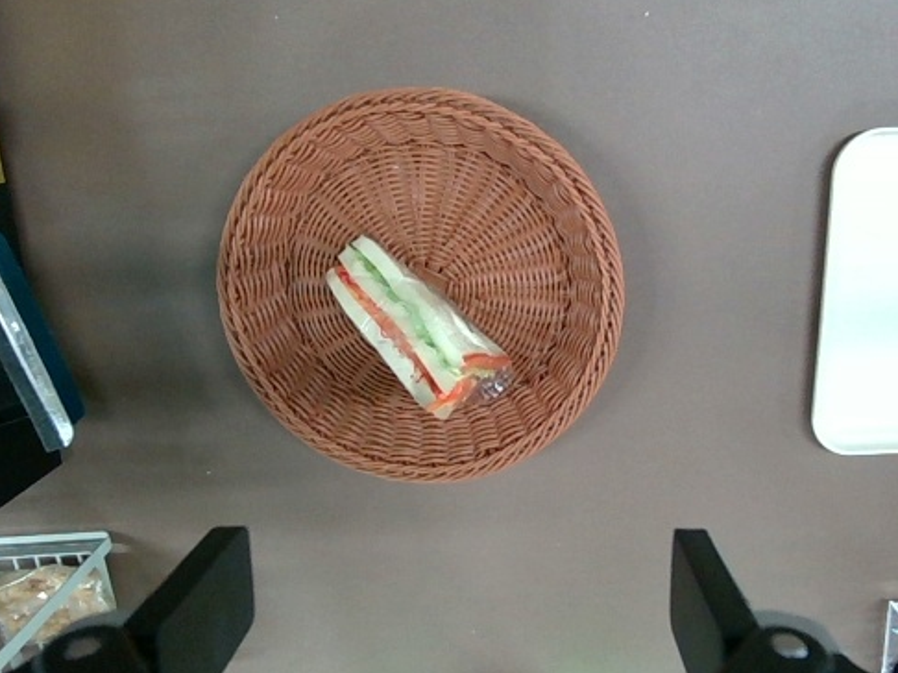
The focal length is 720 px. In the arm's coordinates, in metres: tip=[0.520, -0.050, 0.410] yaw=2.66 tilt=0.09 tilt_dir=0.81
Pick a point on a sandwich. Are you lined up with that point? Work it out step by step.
Sandwich: pixel (414, 330)
Spot straight below the gripper: (513, 248)
Error right in the picture ≈ -0.065 m
Error up in the picture ≈ -0.041 m
Picture right, in the arm's axes = (cos(yaw), sin(yaw)) = (cos(2.66), sin(2.66)) = (-0.886, 0.463)
Picture up, in the arm's axes = (-sin(yaw), cos(yaw)) = (-0.463, -0.886)
Move = error right × picture right + error up × picture up = -0.065 × (-0.886, 0.463) + (-0.041) × (-0.463, -0.886) = (0.077, 0.006) m
Goal = tip + move = (0.520, -0.050) + (0.077, 0.006) = (0.597, -0.044) m
Distance to move = √(0.077² + 0.006²) = 0.077 m
Lined up (within 0.02 m)? 0.077 ≥ 0.02, so no
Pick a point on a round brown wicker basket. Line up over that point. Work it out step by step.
Round brown wicker basket: pixel (294, 226)
Spot straight below the gripper: (513, 248)
Error right in the picture ≈ -0.167 m
Error up in the picture ≈ 0.018 m
Picture right, in the arm's axes = (cos(yaw), sin(yaw)) = (cos(2.66), sin(2.66)) = (-0.886, 0.463)
Picture up, in the arm's axes = (-sin(yaw), cos(yaw)) = (-0.463, -0.886)
Move = error right × picture right + error up × picture up = -0.167 × (-0.886, 0.463) + 0.018 × (-0.463, -0.886) = (0.140, -0.093) m
Goal = tip + move = (0.520, -0.050) + (0.140, -0.093) = (0.660, -0.143) m
Distance to move = √(0.140² + (-0.093)²) = 0.168 m
Already lined up (within 0.02 m)? 0.168 ≥ 0.02, so no
